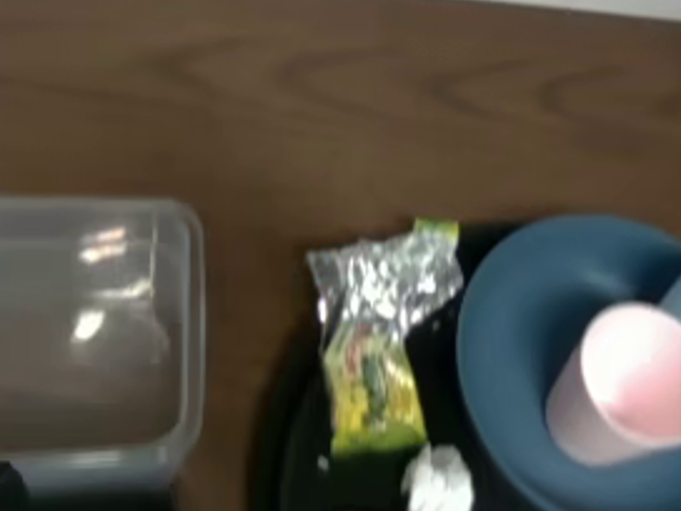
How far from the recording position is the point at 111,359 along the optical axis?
1.567 feet

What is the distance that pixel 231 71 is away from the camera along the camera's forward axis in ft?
1.961

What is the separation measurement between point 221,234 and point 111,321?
87mm

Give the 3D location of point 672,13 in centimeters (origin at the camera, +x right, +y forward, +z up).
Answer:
(29.7, 69.2, 21.6)

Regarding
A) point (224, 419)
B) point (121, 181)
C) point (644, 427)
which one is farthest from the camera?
point (121, 181)

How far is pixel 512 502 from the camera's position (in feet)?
1.515

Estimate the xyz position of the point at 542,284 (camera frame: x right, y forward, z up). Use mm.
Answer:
(132, 521, -18)

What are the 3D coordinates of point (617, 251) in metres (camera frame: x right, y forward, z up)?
(0.182, 0.521, 0.003)

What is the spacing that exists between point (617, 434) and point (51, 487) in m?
0.276

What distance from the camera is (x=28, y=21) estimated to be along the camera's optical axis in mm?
595

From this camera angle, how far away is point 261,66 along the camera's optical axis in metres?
0.604

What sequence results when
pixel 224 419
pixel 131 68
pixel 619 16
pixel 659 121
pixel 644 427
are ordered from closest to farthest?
pixel 644 427, pixel 224 419, pixel 131 68, pixel 659 121, pixel 619 16

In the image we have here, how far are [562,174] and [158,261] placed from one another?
0.304 metres

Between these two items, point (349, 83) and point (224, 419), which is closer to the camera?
point (224, 419)

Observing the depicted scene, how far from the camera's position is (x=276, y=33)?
0.622 metres

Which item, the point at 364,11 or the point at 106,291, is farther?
the point at 364,11

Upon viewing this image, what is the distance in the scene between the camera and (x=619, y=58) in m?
0.665

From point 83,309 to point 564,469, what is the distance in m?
0.295

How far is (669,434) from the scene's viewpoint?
1.362 feet

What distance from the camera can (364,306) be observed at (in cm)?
47.8

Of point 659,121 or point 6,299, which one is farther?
point 659,121

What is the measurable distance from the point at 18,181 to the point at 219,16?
7.79 inches

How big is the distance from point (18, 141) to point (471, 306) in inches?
12.23
